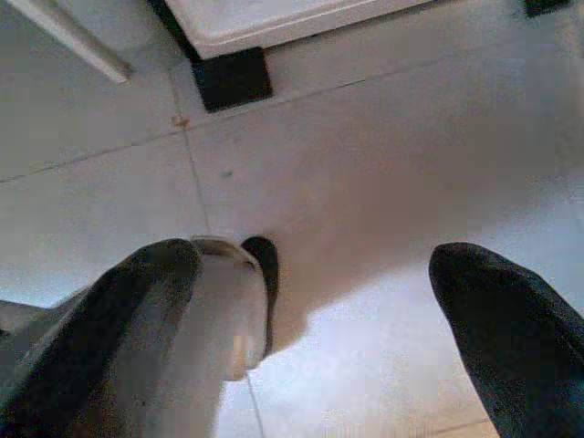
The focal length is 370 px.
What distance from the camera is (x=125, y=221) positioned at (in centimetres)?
62.0

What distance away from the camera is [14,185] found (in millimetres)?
627

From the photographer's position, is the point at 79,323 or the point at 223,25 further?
the point at 223,25

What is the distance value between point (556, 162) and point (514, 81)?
14.7 centimetres

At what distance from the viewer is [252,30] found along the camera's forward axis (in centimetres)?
54.9

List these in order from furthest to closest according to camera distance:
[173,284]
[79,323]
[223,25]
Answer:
[223,25] → [173,284] → [79,323]

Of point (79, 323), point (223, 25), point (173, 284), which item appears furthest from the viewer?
point (223, 25)

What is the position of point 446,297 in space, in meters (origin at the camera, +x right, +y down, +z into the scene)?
(0.040, 0.021, 0.095)

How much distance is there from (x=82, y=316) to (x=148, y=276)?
1.4 cm

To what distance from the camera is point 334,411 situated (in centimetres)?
60.3

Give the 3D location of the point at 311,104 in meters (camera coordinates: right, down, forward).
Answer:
(0.031, -0.179, 0.595)

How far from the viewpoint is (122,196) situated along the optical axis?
0.619 meters

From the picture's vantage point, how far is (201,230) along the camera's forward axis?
2.007 ft

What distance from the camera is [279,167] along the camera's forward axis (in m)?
0.602

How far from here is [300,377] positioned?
608 mm

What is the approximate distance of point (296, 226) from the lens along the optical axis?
23.63 inches

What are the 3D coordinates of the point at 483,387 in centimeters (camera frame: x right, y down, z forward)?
(4.2, 3.8, 8.1)

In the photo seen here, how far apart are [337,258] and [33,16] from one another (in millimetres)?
504

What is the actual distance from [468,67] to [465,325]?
615 mm

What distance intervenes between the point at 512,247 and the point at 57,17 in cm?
71.4

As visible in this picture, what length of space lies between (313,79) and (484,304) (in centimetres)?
56.6

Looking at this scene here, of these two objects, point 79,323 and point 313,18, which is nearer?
point 79,323

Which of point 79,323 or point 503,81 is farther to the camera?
point 503,81
